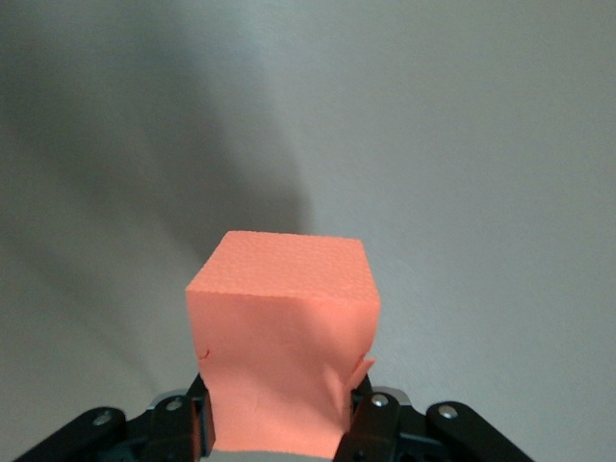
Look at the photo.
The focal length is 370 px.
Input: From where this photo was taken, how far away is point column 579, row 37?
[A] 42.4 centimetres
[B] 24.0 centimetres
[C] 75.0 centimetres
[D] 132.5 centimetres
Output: B
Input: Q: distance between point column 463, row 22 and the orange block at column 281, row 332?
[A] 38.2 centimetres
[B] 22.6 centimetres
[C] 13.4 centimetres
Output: B
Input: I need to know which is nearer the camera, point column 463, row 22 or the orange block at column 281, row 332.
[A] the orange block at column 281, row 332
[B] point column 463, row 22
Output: A
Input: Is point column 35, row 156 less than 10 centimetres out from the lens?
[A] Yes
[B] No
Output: B
